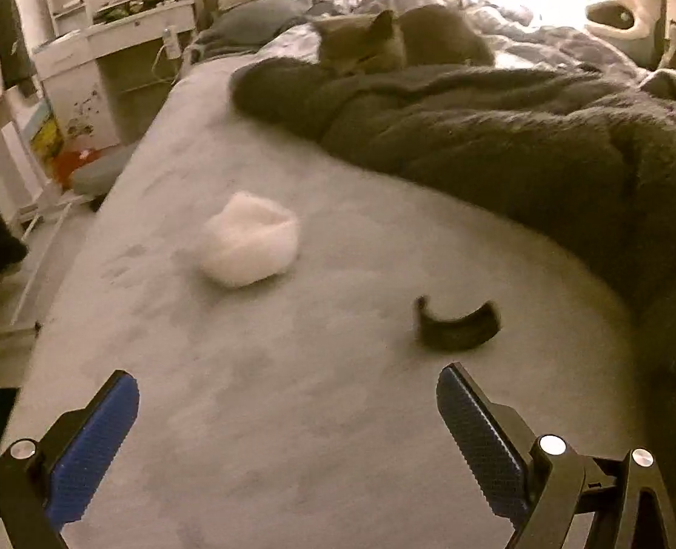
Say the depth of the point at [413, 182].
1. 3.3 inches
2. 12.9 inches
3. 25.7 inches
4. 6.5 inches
2
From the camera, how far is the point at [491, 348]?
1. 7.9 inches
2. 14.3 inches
1
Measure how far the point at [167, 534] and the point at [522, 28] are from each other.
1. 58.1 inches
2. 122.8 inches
1
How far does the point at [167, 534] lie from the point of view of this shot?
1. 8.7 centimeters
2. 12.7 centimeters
2
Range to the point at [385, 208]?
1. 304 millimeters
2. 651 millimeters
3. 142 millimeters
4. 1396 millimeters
1
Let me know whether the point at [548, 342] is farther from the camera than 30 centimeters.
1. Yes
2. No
2
